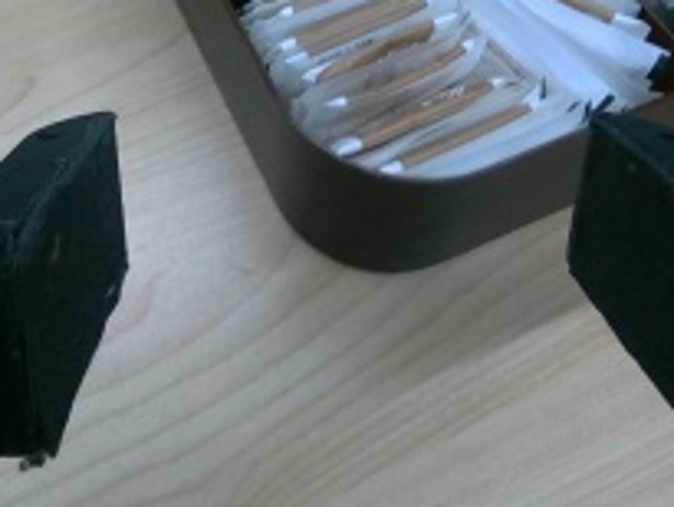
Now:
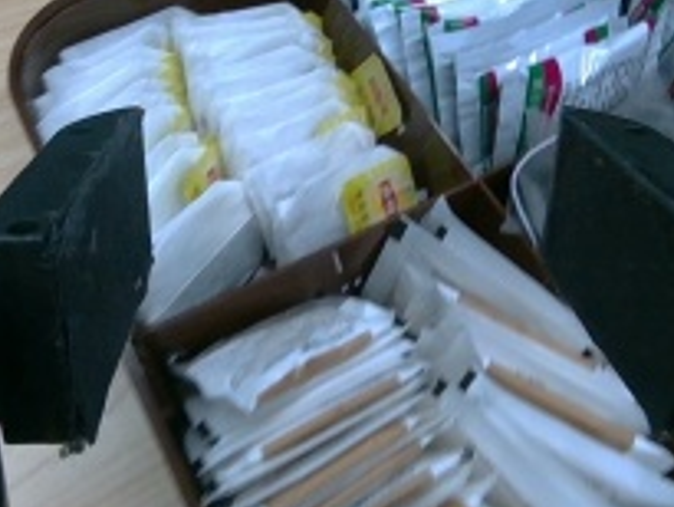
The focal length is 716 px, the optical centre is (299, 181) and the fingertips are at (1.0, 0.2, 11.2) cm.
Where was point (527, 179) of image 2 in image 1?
out of view
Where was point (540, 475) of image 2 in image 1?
[530, 33]
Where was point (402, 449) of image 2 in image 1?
[411, 5]
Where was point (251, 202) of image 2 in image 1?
out of view
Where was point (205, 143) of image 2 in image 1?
out of view
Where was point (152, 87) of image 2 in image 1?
out of view
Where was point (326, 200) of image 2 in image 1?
out of view
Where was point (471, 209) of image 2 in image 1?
out of view
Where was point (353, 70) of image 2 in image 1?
out of view
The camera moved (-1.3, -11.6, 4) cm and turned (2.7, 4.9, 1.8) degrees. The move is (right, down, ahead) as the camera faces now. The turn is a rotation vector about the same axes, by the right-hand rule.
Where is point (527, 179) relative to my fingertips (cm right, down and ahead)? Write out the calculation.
In image 1: out of view, so can't triangulate
Depth ≈ 22.4 cm
Right of the camera = (x - centre x) * depth / focal length = (527 - 299) * 22.4 / 716 = 7.1 cm
Down from the camera = (y - centre y) * depth / focal length = (179 - 181) * 22.4 / 716 = -0.1 cm
Offset = (right, down, depth) - fingertips = (7.1, -0.1, 22.4) - (1.0, 0.2, 11.2) = (6.1, -0.3, 11.2) cm
Between the fingers? no
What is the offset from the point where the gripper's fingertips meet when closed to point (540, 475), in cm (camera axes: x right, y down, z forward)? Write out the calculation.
In image 1: (530, 33)
Lens distortion: small
Without the rotation = (530, 33) rotated by (-2.7, -4.9, -1.8) degrees = (458, 65)
Shift in y = 65 - 475 = -410 px
Pixels from centre = 65 - 181 = -116 px
Depth = (focal length * move down - pixels from centre * move ahead) / shift = (716 * (-11.6) - (-116) * 4) / (-410) = (-8305.6 - (-464)) / (-410) = -7841.6 / (-410) = 19.1 cm
Right of the camera = (x - centre x) * depth / focal length = (540 - 299) * 19.1 / 716 = 6.4 cm
Down from the camera = (y - centre y) * depth / focal length = (475 - 181) * 19.1 / 716 = 7.8 cm
Offset = (right, down, depth) - fingertips = (6.4, 7.8, 19.1) - (1.0, 0.2, 11.2) = (5.4, 7.6, 7.9) cm
Between the fingers? no
